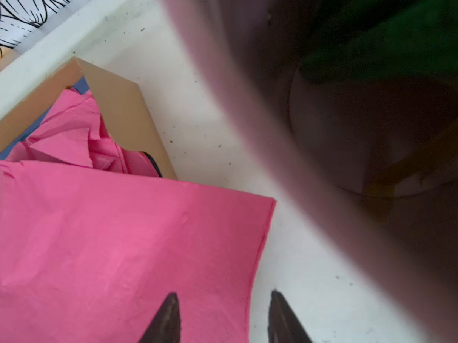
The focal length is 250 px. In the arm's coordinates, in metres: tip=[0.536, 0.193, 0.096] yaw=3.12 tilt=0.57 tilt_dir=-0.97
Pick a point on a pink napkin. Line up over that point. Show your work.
Pink napkin: at (68, 246)
Where the gripper would land: (268, 236)
Error right in the picture ≈ -0.129 m
Error up in the picture ≈ -0.008 m
Picture right, in the arm's axes = (cos(yaw), sin(yaw)) = (cos(3.12), sin(3.12)) = (-1.000, 0.022)
Picture up, in the arm's axes = (-sin(yaw), cos(yaw)) = (-0.022, -1.000)
Move = error right * picture right + error up * picture up = -0.129 * (-1.000, 0.022) + (-0.008) * (-0.022, -1.000) = (0.129, 0.005) m
Goal = tip + move = (0.536, 0.193) + (0.129, 0.005) = (0.665, 0.198) m
Distance to move = sqrt(0.129^2 + 0.005^2) = 0.129 m
Lined up before the move (within 0.02 m)? 0.129 >= 0.02, so no
